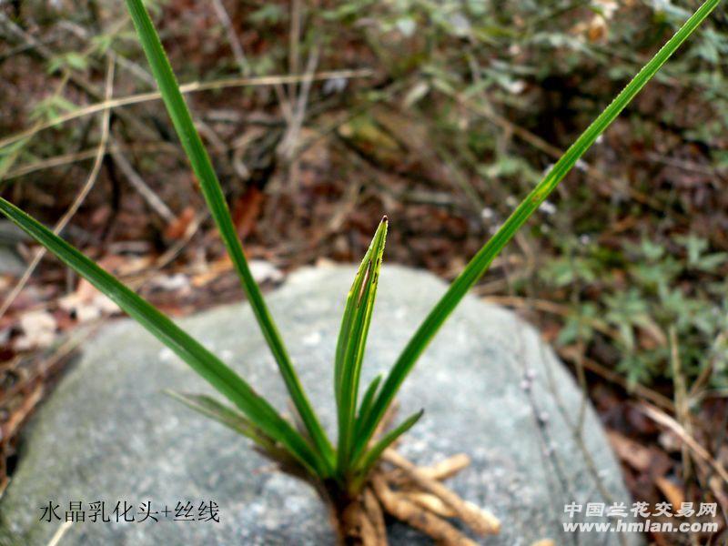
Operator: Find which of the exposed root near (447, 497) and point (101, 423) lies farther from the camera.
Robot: point (101, 423)
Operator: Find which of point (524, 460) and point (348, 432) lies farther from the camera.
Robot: point (524, 460)
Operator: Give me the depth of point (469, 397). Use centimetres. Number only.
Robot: 30.8
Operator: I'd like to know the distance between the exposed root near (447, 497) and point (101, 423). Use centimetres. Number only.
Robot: 15.5
